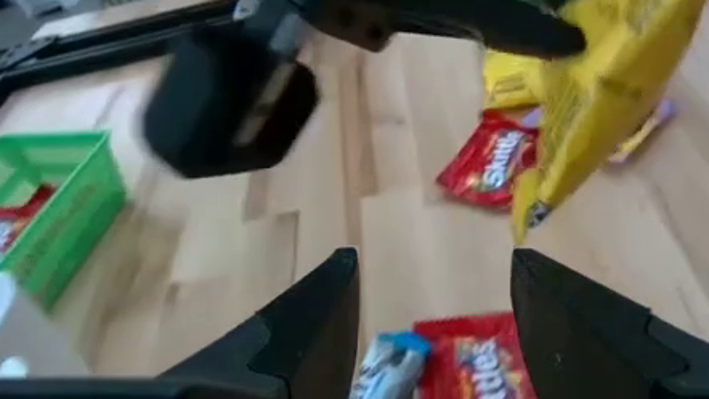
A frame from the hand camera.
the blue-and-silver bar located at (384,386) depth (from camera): 24.6 cm
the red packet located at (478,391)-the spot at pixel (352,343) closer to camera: The spot at pixel (352,343)
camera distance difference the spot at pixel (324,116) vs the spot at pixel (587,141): 31.7 cm
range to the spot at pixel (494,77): 39.4 cm
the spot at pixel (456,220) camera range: 32.7 cm
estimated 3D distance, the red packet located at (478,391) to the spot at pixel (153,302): 21.4 cm
